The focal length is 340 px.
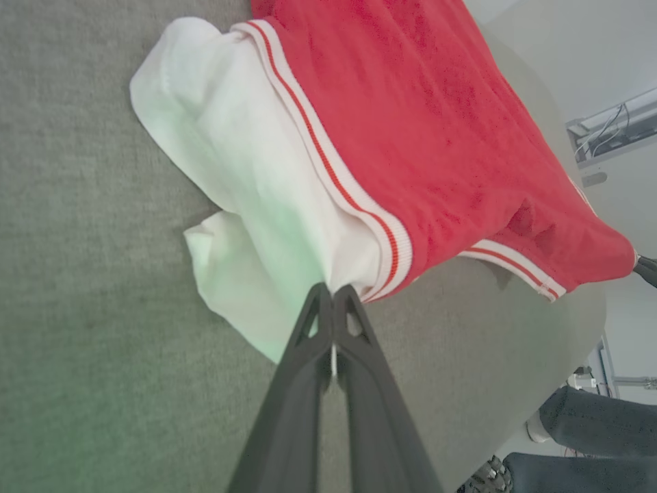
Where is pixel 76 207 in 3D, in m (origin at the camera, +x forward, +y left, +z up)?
(0.109, 0.082, 0.013)

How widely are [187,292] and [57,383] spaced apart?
0.147ft

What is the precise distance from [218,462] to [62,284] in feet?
0.264

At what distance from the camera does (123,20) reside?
0.126 m

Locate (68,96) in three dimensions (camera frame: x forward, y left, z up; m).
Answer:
(0.112, 0.089, 0.051)

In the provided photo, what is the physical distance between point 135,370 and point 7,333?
3.7 cm

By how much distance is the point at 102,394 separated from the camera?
10.7 cm

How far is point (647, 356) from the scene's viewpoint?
1.131 metres

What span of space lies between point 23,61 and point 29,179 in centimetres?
4.1

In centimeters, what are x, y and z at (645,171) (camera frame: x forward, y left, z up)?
(115.3, -115.4, 27.2)

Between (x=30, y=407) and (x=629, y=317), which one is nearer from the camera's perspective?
(x=30, y=407)

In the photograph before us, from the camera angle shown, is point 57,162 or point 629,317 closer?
point 57,162

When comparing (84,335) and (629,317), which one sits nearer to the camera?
(84,335)

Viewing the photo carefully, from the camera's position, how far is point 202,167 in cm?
12.9

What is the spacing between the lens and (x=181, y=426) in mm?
118

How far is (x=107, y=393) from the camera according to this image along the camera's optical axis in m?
0.108

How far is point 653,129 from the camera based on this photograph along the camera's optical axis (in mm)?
1160

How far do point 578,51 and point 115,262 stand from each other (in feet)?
4.125

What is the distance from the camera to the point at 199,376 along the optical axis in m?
0.122

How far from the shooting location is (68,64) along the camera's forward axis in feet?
0.373

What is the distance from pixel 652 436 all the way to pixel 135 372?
1.005 metres
